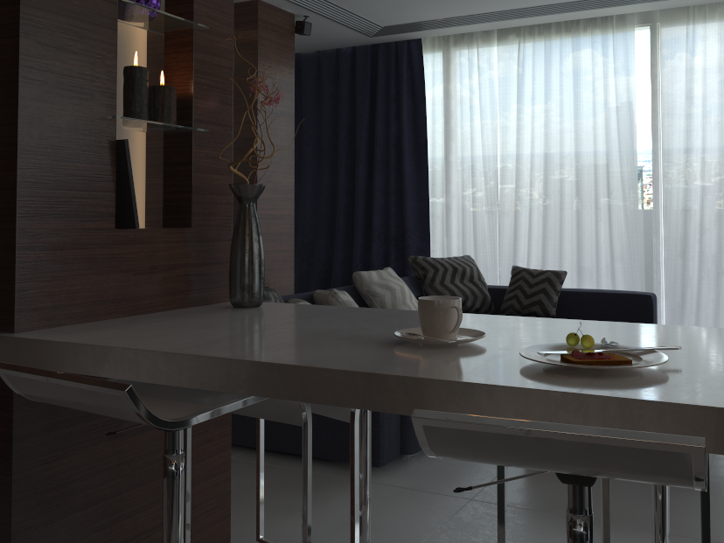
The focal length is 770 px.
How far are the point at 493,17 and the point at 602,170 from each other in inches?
57.3

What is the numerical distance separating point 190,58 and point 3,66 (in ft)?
1.85

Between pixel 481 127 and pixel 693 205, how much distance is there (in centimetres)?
177

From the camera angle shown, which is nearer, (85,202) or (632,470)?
(632,470)

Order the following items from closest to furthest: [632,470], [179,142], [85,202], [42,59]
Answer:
1. [632,470]
2. [42,59]
3. [85,202]
4. [179,142]

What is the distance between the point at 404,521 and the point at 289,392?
151cm

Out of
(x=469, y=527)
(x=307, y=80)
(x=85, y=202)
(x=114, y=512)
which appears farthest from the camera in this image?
(x=307, y=80)

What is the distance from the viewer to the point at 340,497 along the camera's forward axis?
2.89 m

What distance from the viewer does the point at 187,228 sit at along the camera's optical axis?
2141mm

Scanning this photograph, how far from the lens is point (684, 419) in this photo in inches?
39.9

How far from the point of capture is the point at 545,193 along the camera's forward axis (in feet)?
19.8

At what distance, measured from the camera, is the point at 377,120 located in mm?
6654

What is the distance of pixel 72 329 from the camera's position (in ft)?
5.76

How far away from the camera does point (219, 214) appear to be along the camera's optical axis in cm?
225

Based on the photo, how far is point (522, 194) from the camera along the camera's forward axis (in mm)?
6175

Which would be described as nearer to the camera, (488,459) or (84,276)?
(488,459)

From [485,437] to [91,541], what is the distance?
1.25 meters

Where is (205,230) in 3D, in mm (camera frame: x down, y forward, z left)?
(-118, 2207, 442)

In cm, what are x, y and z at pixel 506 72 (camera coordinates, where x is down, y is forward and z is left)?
(-163, 617, -119)

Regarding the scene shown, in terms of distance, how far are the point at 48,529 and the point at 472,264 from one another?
417cm

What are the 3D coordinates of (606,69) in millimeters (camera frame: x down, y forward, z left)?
(-1544, 5741, -1876)

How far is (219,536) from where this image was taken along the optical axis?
2.32m

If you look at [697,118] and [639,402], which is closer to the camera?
[639,402]
